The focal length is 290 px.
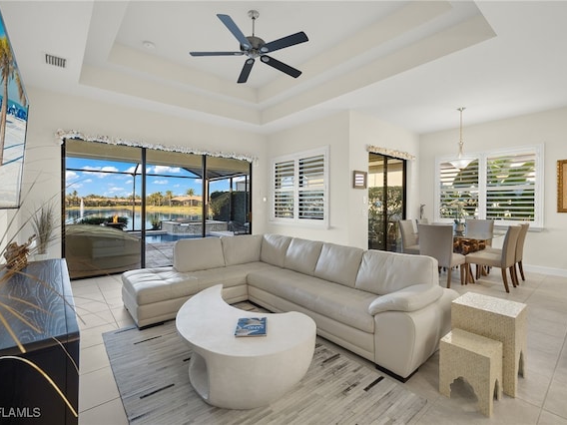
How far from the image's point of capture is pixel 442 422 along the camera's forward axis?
168cm

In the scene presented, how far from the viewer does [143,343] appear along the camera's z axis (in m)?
2.64

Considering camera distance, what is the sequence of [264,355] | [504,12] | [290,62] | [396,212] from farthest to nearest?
[396,212] → [290,62] → [504,12] → [264,355]

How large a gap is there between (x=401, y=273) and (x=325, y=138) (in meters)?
3.37

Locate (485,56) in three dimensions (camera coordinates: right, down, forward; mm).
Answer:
(2271, -1753, 3148)

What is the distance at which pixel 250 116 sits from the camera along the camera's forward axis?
5.72 m

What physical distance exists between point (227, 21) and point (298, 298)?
266 centimetres

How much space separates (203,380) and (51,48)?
3670 mm

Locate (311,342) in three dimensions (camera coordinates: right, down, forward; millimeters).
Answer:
(189, 857, 1879)

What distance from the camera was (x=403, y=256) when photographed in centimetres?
269

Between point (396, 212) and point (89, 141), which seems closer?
point (89, 141)

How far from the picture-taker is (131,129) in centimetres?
497

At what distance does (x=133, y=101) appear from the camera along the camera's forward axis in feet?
15.3

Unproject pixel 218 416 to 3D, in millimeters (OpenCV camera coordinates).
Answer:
(-394, 1238, 1749)

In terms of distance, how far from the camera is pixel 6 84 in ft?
6.39

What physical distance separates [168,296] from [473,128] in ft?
21.1

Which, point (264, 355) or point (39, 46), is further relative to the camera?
point (39, 46)

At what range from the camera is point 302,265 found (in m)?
3.52

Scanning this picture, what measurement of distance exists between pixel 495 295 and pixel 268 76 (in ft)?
15.8

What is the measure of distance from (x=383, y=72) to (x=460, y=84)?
113cm

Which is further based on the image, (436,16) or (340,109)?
(340,109)

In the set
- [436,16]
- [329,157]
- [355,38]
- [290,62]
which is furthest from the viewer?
[329,157]

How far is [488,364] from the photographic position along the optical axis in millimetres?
1693
